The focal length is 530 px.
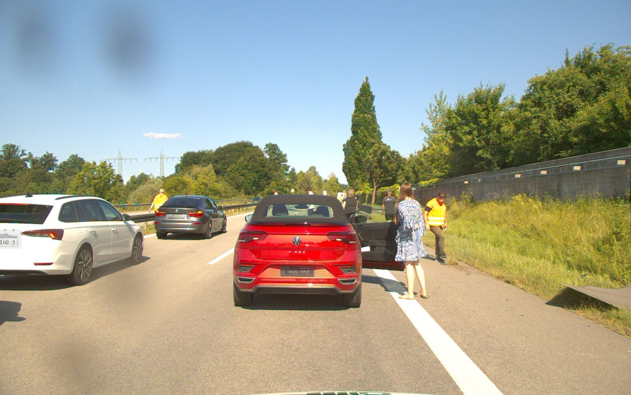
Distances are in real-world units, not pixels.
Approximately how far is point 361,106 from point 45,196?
189 feet

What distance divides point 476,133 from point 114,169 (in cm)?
5553

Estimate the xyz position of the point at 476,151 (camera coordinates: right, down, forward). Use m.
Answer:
(9.29, -2.40, 31.63)

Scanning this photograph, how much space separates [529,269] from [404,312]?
4184mm

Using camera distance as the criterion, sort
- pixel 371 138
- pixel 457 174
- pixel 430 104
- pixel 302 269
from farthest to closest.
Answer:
pixel 371 138 → pixel 430 104 → pixel 457 174 → pixel 302 269

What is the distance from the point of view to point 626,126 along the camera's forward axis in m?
17.2

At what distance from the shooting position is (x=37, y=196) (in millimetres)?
9015

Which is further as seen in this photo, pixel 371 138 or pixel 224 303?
pixel 371 138

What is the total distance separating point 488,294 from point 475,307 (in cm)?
126

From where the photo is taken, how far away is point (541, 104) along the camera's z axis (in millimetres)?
21648

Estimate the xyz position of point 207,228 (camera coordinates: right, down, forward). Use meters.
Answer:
(-3.85, 1.12, 18.08)

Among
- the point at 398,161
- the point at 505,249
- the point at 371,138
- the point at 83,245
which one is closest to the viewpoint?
the point at 83,245

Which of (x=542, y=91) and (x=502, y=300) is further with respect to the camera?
(x=542, y=91)

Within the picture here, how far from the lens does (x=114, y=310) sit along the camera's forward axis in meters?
7.05

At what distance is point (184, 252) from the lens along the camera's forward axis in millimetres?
14051

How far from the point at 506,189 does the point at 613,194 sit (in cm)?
880

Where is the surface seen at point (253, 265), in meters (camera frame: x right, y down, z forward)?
(-0.87, 0.87, 6.82)

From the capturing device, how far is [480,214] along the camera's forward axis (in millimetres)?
23625

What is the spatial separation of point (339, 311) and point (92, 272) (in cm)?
495

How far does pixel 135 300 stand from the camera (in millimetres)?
7768

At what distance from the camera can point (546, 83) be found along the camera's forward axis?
70.0 ft

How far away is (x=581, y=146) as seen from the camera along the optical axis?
18873 mm
